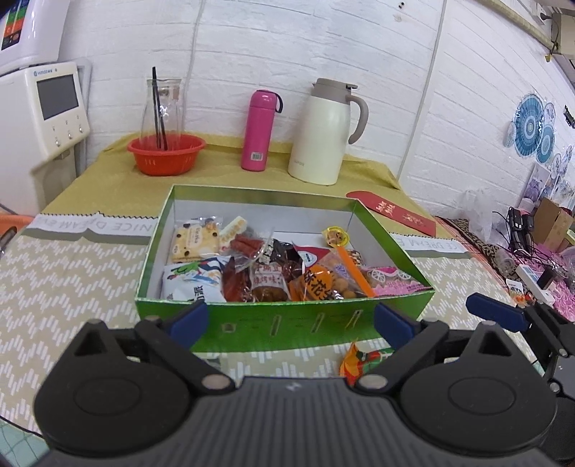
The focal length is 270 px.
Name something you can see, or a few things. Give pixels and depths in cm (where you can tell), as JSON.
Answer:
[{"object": "white thermal jug", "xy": [323, 133], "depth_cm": 58.6}, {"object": "red basket", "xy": [167, 153], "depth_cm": 46.3}, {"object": "green cardboard box", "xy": [284, 325], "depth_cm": 21.3}, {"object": "white appliance", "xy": [40, 119]}, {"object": "red envelope", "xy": [394, 212], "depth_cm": 58.9}, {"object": "pink flask", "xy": [258, 131], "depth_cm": 58.9}]

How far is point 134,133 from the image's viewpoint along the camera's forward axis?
22.66 inches

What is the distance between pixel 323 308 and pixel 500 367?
16.2 cm

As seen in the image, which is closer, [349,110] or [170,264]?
[170,264]

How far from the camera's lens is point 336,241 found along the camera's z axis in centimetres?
39.8

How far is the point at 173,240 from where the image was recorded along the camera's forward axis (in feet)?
1.043

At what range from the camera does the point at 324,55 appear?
0.572 meters

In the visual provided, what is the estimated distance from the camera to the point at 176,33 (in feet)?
1.509

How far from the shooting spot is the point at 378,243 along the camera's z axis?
0.354 metres

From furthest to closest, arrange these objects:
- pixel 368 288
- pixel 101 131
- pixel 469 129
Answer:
pixel 469 129
pixel 101 131
pixel 368 288

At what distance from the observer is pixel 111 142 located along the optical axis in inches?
22.37

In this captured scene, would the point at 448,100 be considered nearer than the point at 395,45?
No

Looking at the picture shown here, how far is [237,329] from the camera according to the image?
203mm

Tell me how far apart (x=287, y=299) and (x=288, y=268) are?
0.180ft

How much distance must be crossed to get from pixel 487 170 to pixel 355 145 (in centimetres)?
63.5

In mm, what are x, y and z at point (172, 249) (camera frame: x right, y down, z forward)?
(-158, 13, 316)

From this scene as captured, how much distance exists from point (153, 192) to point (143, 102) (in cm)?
31.2

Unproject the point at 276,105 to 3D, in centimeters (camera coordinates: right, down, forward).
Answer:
(-4.7, -31.7, 57.8)
